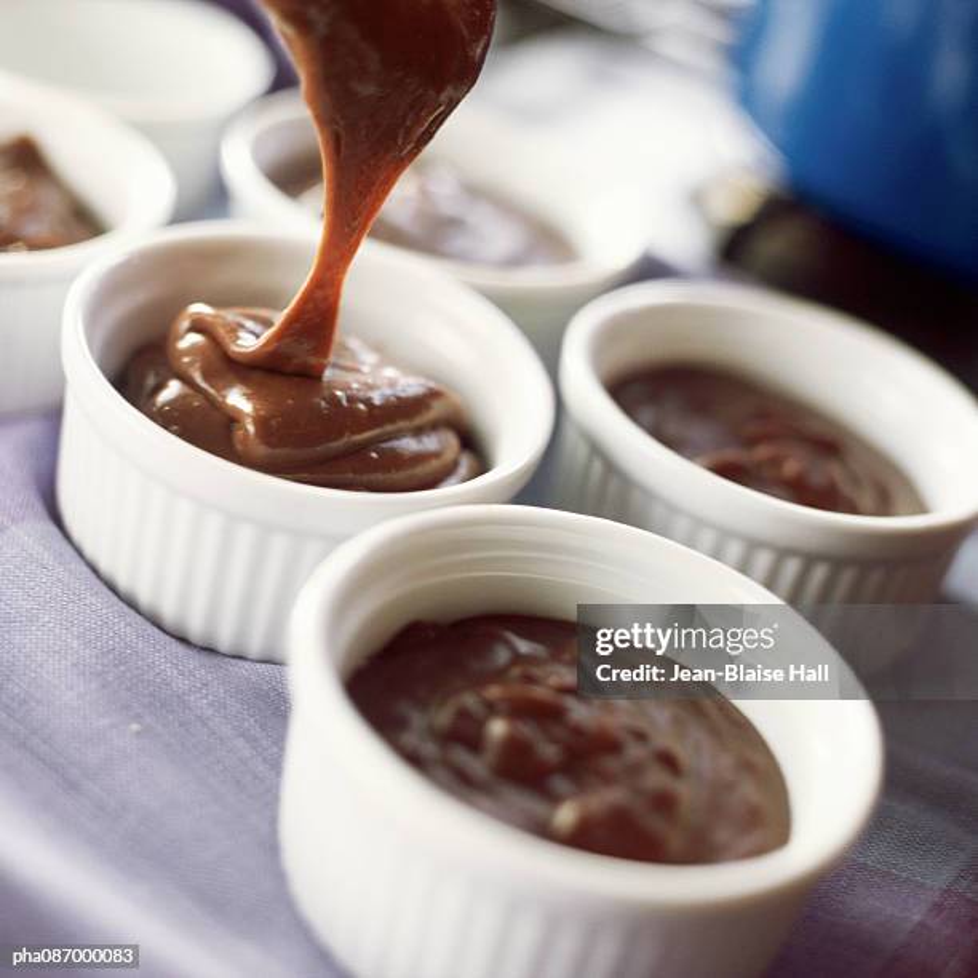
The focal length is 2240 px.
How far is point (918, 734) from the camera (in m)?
0.402
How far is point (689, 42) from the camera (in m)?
0.621
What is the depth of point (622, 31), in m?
0.609
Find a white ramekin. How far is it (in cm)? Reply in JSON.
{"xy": [230, 510], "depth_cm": 36.2}
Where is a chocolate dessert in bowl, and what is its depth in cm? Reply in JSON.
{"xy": [462, 210], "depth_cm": 48.2}
